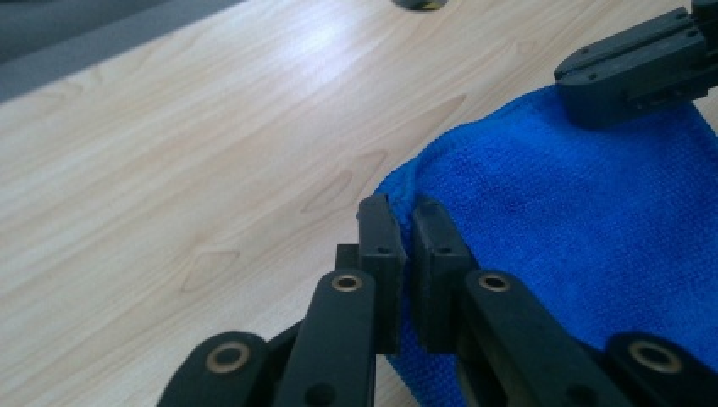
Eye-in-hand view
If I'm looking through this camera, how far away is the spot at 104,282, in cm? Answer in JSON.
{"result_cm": 17.5}
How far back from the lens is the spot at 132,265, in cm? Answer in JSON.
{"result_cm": 18.0}
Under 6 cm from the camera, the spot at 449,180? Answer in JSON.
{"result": false}
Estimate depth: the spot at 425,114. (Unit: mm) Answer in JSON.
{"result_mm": 233}
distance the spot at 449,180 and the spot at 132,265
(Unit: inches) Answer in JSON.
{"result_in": 6.3}
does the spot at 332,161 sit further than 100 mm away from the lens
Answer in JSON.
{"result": true}
